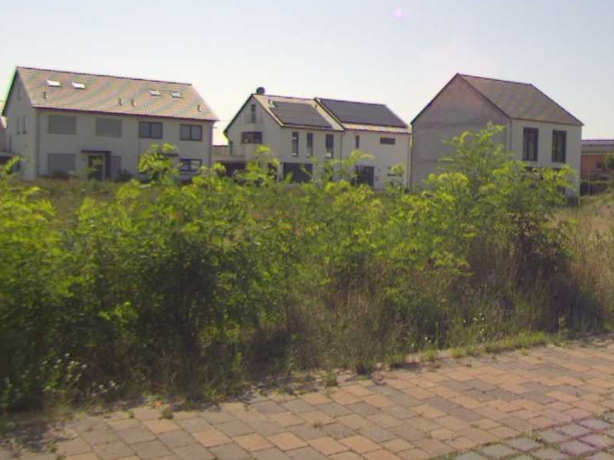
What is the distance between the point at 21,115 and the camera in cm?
6825

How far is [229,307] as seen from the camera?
20.6ft

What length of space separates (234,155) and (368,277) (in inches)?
2792

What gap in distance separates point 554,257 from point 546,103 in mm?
54899

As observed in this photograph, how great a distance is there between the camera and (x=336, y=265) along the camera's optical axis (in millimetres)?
7890

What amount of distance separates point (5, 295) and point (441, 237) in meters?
3.72

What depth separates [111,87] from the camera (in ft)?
230

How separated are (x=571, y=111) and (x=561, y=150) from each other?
3.16 m

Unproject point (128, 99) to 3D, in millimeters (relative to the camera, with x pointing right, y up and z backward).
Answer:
(-14440, 10595, -68670)

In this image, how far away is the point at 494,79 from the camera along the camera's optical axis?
199 feet

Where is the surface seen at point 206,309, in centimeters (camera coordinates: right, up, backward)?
(-74, -59, -637)

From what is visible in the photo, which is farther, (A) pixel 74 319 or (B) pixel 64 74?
(B) pixel 64 74

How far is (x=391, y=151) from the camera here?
79.4 meters

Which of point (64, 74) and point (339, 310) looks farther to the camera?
point (64, 74)

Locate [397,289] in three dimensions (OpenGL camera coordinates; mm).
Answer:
(789, -500, -6753)

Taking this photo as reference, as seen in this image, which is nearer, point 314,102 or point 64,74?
point 64,74

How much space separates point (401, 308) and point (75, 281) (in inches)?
104

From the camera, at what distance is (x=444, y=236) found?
8368mm

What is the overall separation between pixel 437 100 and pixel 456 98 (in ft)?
8.07

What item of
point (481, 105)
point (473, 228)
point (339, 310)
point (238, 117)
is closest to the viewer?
point (339, 310)

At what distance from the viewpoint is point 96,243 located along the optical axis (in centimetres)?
565

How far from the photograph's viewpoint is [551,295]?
284 inches

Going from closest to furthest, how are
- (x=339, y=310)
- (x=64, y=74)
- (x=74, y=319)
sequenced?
(x=74, y=319) → (x=339, y=310) → (x=64, y=74)
